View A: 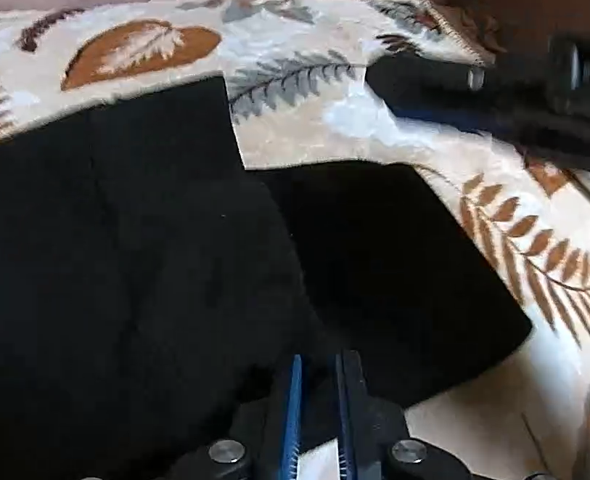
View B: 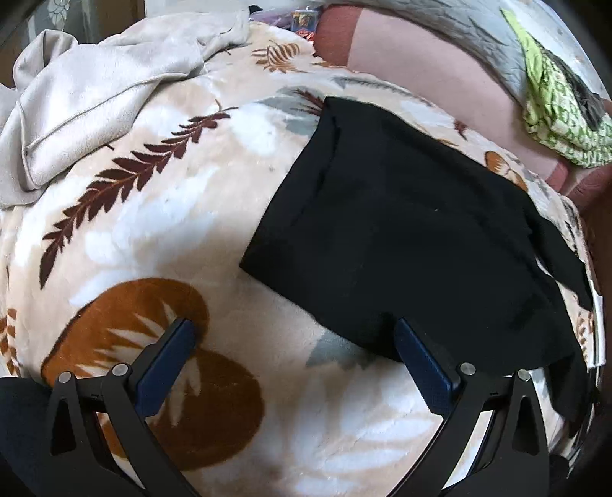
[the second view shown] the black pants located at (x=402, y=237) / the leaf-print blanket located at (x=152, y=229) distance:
0.158m
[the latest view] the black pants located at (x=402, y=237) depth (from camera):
0.141m
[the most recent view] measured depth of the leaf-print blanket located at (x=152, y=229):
0.128m
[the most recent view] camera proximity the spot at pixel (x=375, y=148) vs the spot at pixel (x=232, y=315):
the spot at pixel (x=232, y=315)
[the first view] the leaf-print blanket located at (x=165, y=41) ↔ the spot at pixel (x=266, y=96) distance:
0.126m
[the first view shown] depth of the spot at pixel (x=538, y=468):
0.170m
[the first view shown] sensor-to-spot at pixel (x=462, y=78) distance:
0.127m
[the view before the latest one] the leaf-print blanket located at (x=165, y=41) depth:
0.369m
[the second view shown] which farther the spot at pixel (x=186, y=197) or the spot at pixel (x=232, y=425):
the spot at pixel (x=186, y=197)
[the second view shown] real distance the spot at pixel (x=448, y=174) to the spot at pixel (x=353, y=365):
0.192m
